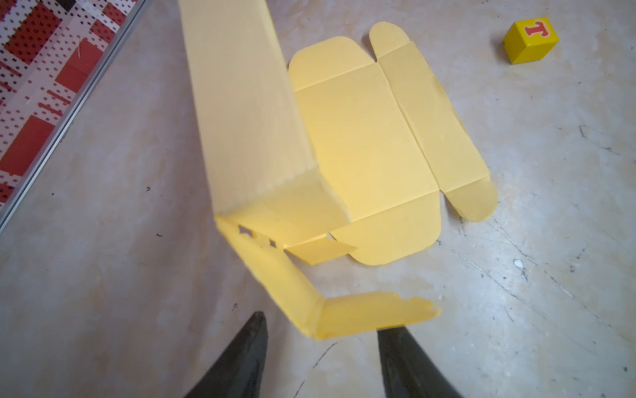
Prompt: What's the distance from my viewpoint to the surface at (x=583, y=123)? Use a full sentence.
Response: The depth of the surface at (x=583, y=123) is 194 mm.

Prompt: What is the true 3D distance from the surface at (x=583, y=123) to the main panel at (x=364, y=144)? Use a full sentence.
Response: distance from the surface at (x=583, y=123) to the main panel at (x=364, y=144) is roughly 189 mm

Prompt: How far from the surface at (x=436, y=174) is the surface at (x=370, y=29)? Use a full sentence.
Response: The actual distance between the surface at (x=370, y=29) and the surface at (x=436, y=174) is close to 168 mm.

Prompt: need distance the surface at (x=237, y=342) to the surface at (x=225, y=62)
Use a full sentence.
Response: A string stretched from the surface at (x=237, y=342) to the surface at (x=225, y=62) would measure 95 mm.

